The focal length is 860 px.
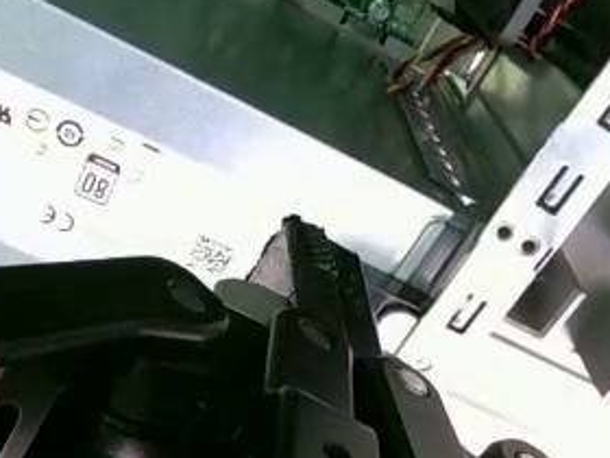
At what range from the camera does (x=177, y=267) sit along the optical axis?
0.120 meters

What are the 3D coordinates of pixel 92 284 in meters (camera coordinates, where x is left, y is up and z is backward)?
(0.027, -0.007, -0.106)

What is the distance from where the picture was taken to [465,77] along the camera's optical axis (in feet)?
1.039

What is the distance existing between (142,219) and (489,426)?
11.16 inches

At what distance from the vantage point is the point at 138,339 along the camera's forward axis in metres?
0.102

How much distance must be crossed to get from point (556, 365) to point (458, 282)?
240 mm

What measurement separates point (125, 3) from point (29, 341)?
6.05 inches

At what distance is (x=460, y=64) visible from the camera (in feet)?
1.064

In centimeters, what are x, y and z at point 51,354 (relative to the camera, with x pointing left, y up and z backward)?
(2.8, -1.4, -9.3)

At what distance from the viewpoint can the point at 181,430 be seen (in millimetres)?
108

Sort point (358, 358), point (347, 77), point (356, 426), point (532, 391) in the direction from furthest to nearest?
point (532, 391) → point (347, 77) → point (358, 358) → point (356, 426)

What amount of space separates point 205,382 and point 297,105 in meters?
0.127

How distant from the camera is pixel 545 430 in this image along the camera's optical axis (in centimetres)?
44.6

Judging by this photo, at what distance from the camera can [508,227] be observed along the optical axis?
208 mm

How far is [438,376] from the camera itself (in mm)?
224

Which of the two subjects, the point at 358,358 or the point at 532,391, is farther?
the point at 532,391

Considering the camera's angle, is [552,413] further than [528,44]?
Yes

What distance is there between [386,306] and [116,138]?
7.8cm

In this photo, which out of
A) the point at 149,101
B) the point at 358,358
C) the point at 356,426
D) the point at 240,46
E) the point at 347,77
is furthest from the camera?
the point at 347,77

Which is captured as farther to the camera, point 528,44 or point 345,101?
point 345,101

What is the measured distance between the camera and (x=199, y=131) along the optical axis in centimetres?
20.9

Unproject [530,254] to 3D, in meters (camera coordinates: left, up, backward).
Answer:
(-0.053, -0.006, -0.210)
